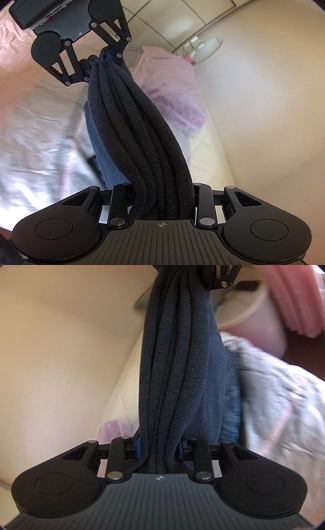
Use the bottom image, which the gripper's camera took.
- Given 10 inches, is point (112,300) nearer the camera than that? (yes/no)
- no
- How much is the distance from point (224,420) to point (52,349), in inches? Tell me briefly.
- roughly 36.9 inches
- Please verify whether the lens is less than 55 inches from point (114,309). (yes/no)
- yes
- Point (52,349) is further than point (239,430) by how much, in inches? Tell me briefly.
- Around 12.0 inches deeper.
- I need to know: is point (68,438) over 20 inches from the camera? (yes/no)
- yes
